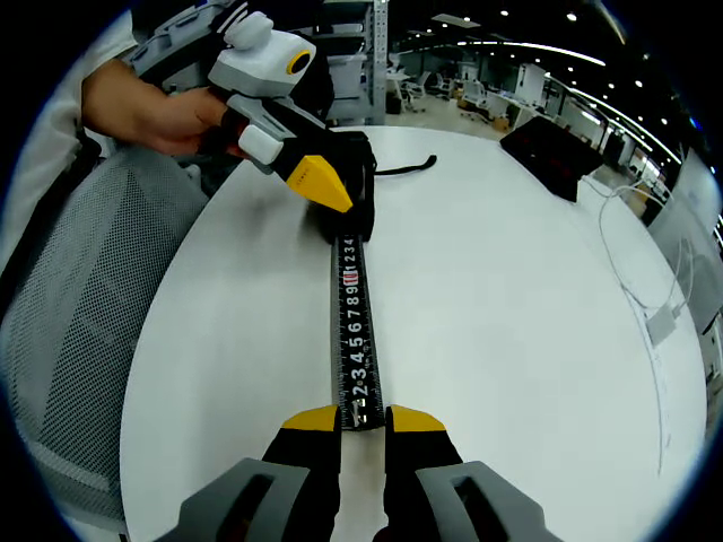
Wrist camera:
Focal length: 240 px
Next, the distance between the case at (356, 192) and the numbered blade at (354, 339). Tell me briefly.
About 4.6 inches apart.

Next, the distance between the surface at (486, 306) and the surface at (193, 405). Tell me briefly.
About 9.1 inches apart.

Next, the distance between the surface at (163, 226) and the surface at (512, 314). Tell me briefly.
About 15.1 inches apart.

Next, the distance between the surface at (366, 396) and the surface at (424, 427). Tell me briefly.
About 1.5 inches apart.

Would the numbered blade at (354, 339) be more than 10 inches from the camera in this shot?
No

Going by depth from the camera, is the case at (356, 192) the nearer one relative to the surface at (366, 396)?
No

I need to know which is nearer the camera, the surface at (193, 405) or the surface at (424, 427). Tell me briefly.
The closer one is the surface at (424, 427).

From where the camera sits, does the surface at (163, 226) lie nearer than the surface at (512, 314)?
No

